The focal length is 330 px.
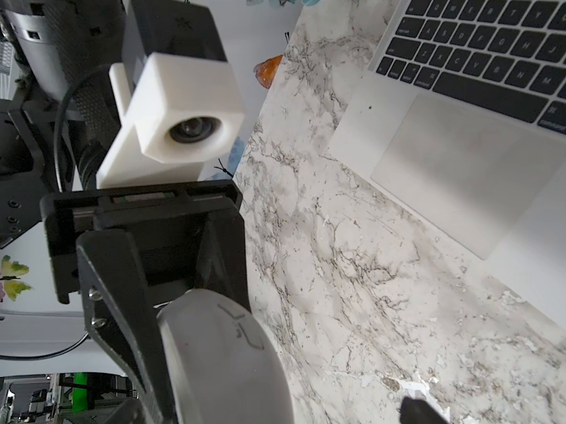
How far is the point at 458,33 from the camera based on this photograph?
303 millimetres

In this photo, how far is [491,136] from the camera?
0.857 ft

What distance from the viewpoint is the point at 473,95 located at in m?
0.280

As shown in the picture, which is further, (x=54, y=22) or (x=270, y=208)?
(x=270, y=208)

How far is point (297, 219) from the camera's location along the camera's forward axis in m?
0.445

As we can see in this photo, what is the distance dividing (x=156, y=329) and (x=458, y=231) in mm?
237

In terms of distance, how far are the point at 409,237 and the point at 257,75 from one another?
456 millimetres

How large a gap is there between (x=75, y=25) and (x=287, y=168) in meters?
0.353

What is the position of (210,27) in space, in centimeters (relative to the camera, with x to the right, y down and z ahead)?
(-2.6, -6.0, 11.9)

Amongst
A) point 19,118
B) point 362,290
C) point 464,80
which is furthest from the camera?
point 362,290

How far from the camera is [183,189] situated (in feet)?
0.564

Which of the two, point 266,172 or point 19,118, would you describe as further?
point 266,172

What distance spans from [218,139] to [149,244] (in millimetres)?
65

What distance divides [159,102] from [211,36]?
33mm

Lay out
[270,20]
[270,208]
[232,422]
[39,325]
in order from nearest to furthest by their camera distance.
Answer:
[232,422] → [39,325] → [270,208] → [270,20]

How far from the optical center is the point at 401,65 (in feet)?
1.136

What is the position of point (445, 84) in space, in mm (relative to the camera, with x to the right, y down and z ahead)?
(141, -103, 303)

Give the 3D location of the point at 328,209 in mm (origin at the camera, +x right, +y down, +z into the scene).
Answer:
(54, -1, 400)

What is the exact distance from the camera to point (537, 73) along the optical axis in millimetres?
247

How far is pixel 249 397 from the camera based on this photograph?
0.096 meters

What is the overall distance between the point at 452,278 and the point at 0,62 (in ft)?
1.861

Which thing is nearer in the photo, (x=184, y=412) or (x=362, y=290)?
(x=184, y=412)

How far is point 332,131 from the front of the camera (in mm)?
424
